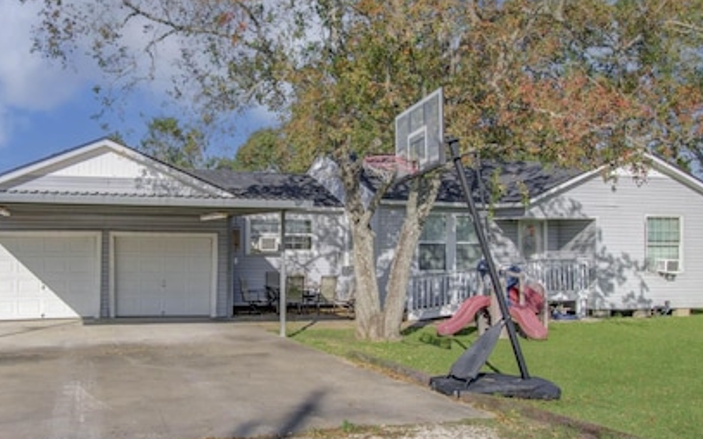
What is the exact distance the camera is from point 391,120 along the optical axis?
11858 millimetres

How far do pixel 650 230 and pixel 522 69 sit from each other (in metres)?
9.08

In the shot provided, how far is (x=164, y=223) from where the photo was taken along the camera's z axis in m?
16.4

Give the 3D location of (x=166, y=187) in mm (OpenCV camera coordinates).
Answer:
(-4118, -714, 15977)

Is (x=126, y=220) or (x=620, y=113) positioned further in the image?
(x=126, y=220)

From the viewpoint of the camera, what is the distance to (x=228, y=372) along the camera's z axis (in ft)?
30.8

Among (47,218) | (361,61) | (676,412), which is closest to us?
(676,412)

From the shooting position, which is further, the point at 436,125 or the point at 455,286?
the point at 455,286

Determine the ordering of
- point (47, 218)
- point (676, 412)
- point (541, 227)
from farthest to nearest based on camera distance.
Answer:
point (541, 227) > point (47, 218) > point (676, 412)

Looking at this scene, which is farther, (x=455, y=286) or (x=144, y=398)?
(x=455, y=286)

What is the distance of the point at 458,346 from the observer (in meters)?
12.5

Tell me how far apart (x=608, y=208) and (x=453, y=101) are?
8643mm

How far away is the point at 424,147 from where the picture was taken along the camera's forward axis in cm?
966

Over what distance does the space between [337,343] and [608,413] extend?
20.1 feet

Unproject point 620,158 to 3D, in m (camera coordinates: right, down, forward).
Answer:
(4.03, -0.92, 11.37)

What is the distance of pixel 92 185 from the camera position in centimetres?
1547

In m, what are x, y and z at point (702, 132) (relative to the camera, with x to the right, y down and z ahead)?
(5.43, -1.36, 11.88)

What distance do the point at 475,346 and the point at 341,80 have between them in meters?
4.84

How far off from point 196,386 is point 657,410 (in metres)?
4.86

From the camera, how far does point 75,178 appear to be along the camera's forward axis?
15386 mm

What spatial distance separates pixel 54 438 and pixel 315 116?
6851mm

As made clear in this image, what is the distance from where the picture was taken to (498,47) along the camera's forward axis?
11816 mm

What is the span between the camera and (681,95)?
12.2 m
